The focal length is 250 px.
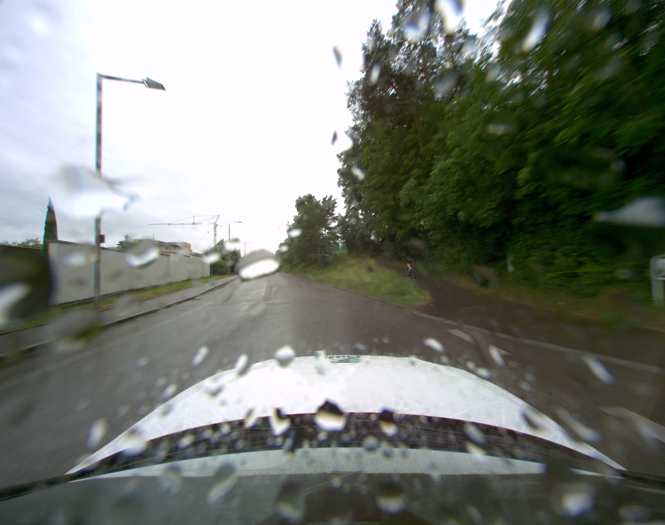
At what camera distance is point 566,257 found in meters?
6.87

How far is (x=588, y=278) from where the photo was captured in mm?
6310

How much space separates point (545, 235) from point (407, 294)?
4.45m

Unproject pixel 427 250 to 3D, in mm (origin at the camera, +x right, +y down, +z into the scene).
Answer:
(5925, -661, 16279)

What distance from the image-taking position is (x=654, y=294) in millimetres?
5001

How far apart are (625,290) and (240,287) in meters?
17.0

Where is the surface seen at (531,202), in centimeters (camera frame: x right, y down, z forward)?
(585, -172, 746)

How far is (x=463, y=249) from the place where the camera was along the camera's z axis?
11.9 metres

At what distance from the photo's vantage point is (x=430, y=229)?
1634 cm

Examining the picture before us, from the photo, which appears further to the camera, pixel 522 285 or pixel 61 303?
pixel 61 303

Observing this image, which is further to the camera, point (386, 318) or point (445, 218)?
point (445, 218)

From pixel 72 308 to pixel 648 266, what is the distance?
15.3 m

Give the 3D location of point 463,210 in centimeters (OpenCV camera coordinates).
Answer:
(445, -177, 876)

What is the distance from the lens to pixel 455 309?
22.1ft

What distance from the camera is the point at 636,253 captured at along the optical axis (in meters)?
5.66

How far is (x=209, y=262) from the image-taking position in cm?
3472

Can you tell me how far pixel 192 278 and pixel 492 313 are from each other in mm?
26131

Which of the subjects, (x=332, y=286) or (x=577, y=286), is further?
(x=332, y=286)

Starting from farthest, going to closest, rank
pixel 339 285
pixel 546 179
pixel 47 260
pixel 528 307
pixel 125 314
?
pixel 339 285 → pixel 47 260 → pixel 125 314 → pixel 546 179 → pixel 528 307

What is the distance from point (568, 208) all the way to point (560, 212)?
1136mm

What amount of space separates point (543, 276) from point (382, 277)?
6592 mm

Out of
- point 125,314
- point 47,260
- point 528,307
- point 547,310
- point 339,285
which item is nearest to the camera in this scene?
point 547,310

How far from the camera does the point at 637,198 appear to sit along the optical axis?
16.5 ft
